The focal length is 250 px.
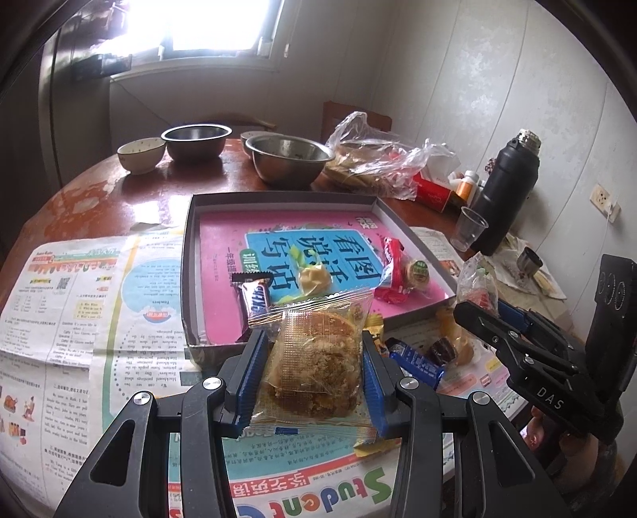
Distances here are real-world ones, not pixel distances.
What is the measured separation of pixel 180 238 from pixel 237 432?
27.9cm

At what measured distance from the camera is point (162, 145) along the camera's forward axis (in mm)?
376

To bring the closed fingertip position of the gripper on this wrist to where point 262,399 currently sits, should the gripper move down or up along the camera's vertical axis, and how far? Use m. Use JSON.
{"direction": "down", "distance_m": 0.019}

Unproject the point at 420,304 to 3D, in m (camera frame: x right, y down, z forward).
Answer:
(0.127, 0.038, 0.272)

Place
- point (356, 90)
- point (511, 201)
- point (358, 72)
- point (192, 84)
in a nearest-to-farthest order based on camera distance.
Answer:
point (511, 201)
point (192, 84)
point (358, 72)
point (356, 90)

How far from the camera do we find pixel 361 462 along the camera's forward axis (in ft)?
0.485

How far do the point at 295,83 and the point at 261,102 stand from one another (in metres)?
0.217

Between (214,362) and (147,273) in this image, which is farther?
(147,273)

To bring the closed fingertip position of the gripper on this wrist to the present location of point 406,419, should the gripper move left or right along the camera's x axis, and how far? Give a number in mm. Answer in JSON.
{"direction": "right", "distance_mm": 30}

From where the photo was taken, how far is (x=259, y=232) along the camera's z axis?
306mm

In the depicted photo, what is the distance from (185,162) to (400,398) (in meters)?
0.555

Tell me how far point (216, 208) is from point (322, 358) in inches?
11.18

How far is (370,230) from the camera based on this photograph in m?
0.374

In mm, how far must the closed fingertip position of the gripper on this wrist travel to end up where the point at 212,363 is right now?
93

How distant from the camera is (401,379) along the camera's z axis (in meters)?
0.079

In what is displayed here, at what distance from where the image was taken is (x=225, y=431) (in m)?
0.062

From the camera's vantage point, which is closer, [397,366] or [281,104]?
[397,366]

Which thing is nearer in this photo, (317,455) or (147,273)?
(317,455)

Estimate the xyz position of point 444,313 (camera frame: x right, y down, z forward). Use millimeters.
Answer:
(155, 48, 259)

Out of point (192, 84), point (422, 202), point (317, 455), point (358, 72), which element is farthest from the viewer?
point (358, 72)

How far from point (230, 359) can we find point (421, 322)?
0.241 metres

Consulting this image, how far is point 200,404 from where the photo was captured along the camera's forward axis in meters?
0.065

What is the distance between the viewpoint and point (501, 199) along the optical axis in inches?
14.52

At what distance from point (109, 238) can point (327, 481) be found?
0.370 metres

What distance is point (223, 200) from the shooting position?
12.18 inches

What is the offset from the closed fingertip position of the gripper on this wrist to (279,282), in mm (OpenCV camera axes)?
(-35, -25, 122)

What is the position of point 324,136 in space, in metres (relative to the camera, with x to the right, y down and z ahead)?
(0.058, -0.711, 1.147)
